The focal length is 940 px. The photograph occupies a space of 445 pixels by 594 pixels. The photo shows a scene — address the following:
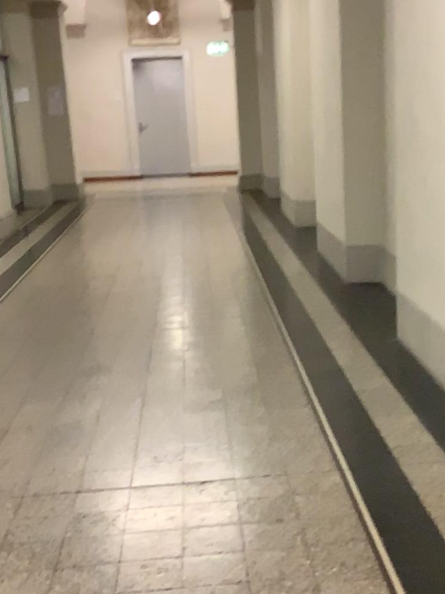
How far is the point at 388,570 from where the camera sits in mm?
2766

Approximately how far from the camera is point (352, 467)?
11.7 ft

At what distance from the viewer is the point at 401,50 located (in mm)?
4678

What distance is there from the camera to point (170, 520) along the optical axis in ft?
10.5

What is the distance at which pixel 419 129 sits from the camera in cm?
456

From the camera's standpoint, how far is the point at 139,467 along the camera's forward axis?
12.1 feet

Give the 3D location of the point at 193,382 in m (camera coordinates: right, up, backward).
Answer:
(-0.15, -0.43, -4.68)

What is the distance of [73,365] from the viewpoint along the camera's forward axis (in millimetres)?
5018

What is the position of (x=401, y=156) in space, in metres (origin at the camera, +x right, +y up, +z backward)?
(0.93, 0.73, -4.85)

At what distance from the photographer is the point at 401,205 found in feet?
16.1

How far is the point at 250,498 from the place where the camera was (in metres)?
3.35

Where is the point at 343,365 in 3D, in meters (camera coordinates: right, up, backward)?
(0.62, -0.35, -4.77)
